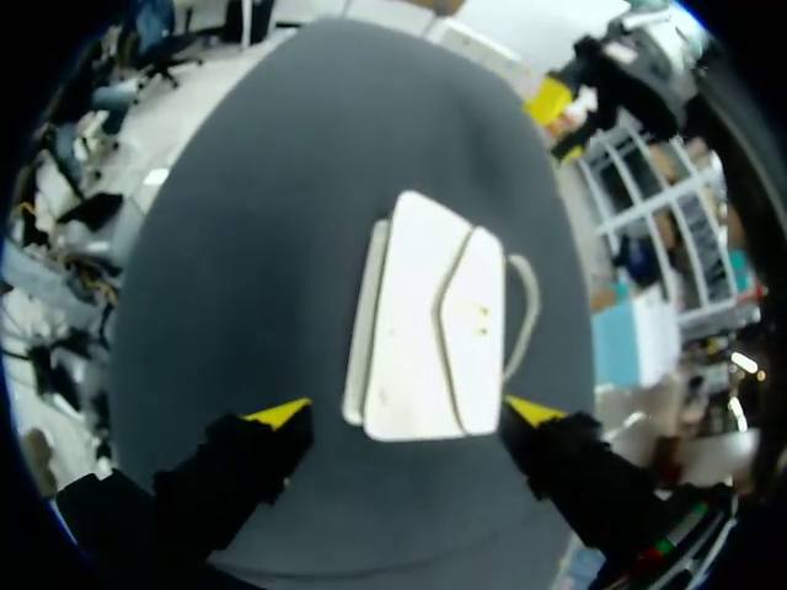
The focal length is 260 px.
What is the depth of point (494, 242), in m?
0.26
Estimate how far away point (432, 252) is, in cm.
21.4
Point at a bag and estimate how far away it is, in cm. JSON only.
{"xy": [431, 333], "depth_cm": 19.7}
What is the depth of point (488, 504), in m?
0.24
